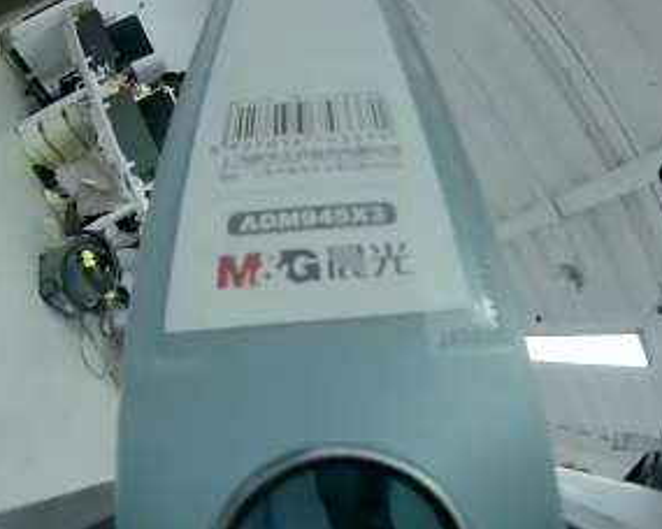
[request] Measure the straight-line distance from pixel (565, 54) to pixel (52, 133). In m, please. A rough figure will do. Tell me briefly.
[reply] Roughly 3.7 meters.
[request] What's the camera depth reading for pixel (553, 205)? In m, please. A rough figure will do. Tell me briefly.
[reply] Roughly 1.8 meters from the viewpoint.
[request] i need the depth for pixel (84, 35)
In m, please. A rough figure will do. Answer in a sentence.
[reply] That's 2.7 meters.
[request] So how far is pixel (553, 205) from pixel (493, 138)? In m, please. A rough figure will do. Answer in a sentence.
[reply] I'd say 0.7 meters.
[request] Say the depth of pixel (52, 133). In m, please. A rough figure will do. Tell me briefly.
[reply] About 2.5 meters.
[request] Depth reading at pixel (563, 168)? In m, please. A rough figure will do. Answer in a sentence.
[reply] I'd estimate 1.8 meters.
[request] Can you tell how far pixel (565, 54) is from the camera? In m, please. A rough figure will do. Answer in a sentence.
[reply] The depth is 1.5 meters.
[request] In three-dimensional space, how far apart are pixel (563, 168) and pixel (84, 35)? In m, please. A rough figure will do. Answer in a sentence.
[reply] My estimate is 4.1 meters.
